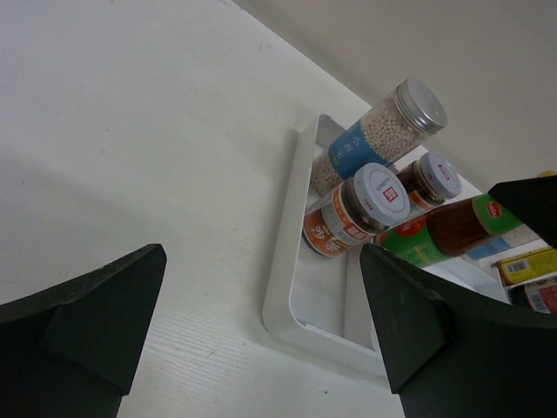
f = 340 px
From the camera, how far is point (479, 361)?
6.3 centimeters
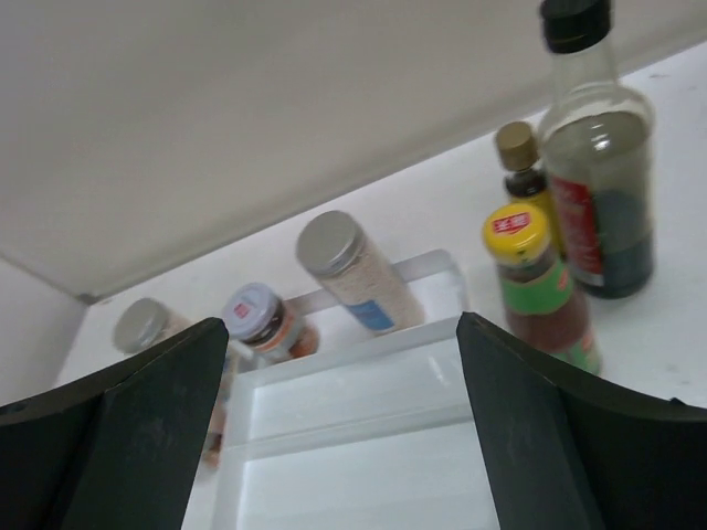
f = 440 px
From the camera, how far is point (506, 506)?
10.4 centimeters
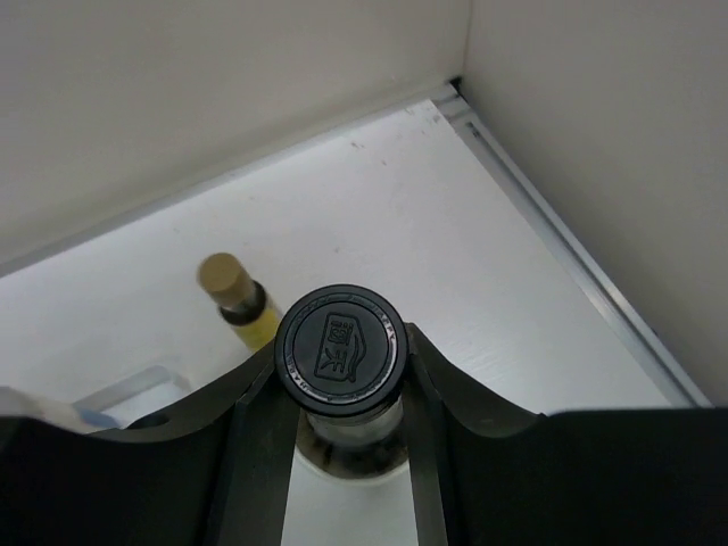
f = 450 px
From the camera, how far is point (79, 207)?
48.1 centimeters
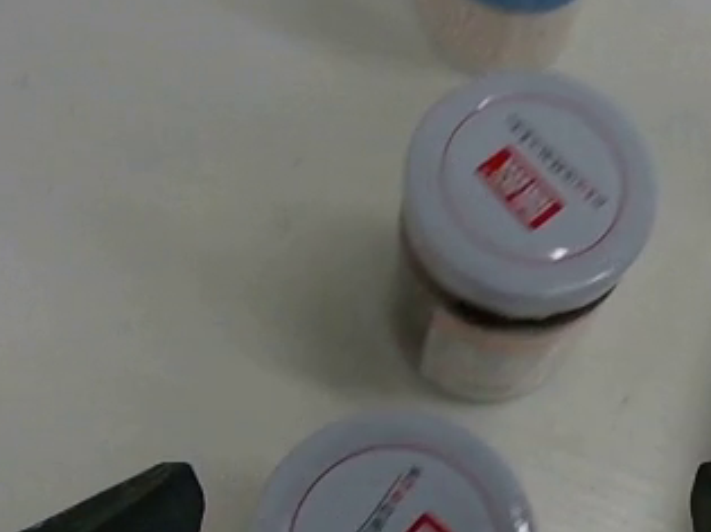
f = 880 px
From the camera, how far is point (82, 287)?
30.2 centimeters
